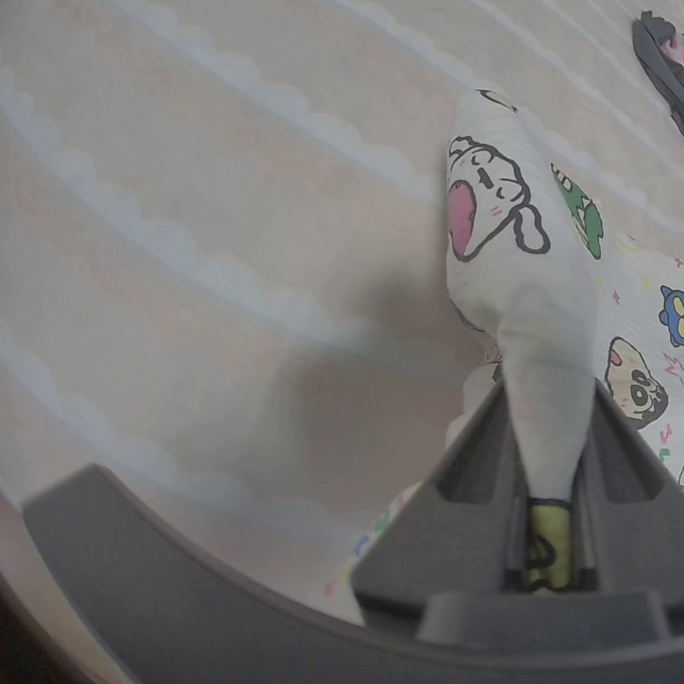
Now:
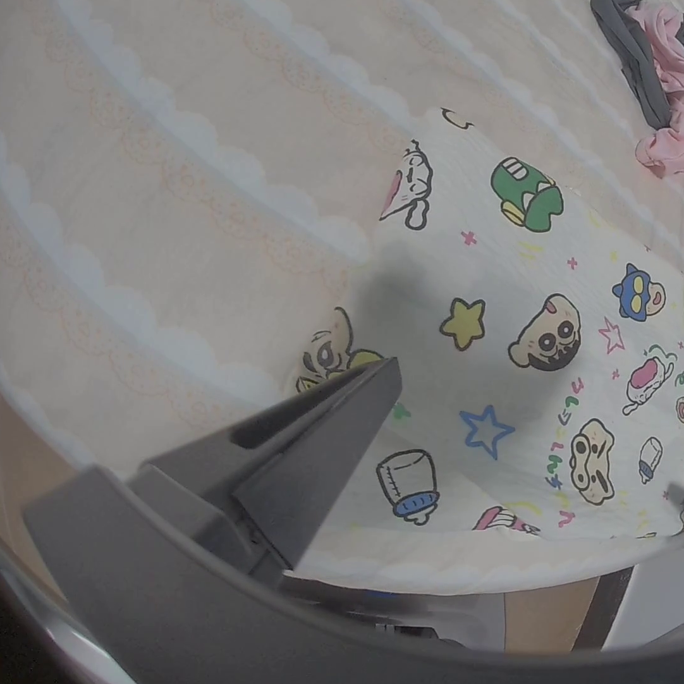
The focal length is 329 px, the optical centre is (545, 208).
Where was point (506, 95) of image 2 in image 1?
[608, 191]
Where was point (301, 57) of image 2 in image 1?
[441, 217]
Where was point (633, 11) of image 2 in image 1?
[671, 50]
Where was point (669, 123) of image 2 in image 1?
out of view
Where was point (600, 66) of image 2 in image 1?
[658, 121]
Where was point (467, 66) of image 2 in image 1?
[575, 172]
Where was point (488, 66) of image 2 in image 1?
[589, 165]
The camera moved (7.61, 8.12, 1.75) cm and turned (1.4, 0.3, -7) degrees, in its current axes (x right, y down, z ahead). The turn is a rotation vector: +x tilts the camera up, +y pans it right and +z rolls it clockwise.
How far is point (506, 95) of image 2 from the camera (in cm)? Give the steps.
In image 1: (608, 191)
Lens distortion: small
Corrected for the turn = (608, 191) rotated by (-1.4, -0.3, 7) degrees = (607, 207)
Shift in y = 207 - 95 = 112 px
Pixels from centre = 207 - 208 = -1 px
Depth = (focal length × move down - pixels from centre × move ahead) / shift = (329 × 8.12 - (-1) × 1.75) / 112 = (2671.48 - (-1.75)) / 112 = 2673.23 / 112 = 23.9 cm
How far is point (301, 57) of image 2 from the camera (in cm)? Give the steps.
In image 1: (441, 217)
Lens distortion: too large to triangulate
Depth by eye ≈ 13.8 cm
